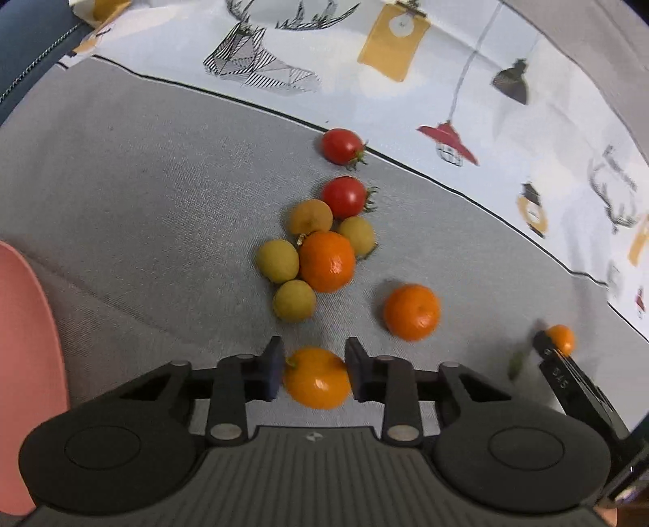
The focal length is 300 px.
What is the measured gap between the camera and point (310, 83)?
0.26 m

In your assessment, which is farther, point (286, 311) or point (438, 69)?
point (438, 69)

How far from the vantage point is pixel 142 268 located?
17.5 cm

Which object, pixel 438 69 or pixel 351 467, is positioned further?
pixel 438 69

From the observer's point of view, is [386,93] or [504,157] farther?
[504,157]

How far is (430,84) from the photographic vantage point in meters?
0.30

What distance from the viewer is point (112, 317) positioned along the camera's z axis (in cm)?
16.0

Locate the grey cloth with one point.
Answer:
(142, 203)

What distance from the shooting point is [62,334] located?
0.14m

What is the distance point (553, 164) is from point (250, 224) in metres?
0.43

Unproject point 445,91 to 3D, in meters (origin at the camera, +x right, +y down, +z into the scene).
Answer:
(0.159, -0.222, 0.301)

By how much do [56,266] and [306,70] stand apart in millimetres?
293

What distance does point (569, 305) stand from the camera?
0.884ft

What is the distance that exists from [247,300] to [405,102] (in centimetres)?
27.0

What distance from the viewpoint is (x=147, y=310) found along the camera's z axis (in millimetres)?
169

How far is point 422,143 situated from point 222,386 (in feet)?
0.94

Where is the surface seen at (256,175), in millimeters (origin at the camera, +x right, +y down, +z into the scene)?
(-45, -72, 218)

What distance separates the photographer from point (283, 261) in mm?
186
